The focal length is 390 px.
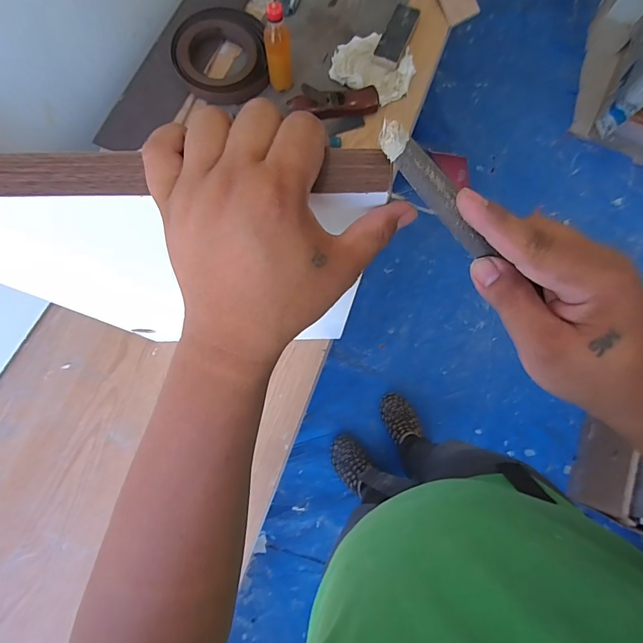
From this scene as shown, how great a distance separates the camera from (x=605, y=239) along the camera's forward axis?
1444 millimetres

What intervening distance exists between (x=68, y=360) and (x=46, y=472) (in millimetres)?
197

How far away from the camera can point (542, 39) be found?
1.601m

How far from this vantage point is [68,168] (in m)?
0.207

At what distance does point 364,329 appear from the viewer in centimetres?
133.9

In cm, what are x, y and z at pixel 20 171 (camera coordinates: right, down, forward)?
(-16.2, -8.1, 20.6)

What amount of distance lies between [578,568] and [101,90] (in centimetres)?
117.9

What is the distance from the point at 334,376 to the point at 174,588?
110.8 centimetres

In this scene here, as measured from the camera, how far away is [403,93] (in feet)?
2.770

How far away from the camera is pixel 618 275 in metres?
0.195

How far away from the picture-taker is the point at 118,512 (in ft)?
0.759

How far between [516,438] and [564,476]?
17.8 cm

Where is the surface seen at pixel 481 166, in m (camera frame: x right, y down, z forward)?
(0.616, -0.597, 1.503)

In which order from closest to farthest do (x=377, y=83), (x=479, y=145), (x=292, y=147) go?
1. (x=292, y=147)
2. (x=377, y=83)
3. (x=479, y=145)

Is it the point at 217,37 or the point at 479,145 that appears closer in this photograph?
the point at 217,37

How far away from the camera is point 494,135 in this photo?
1488 mm

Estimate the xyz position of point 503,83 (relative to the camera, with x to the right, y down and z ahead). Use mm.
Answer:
(749, -983, 1595)

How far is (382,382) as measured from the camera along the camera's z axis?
133.6 cm

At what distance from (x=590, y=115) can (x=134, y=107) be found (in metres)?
1.881

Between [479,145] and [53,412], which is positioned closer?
[53,412]

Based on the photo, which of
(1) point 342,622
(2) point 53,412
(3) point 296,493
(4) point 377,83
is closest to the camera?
(1) point 342,622

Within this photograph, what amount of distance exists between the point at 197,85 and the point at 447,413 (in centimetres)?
115.5

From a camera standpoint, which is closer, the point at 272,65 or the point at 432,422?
the point at 272,65
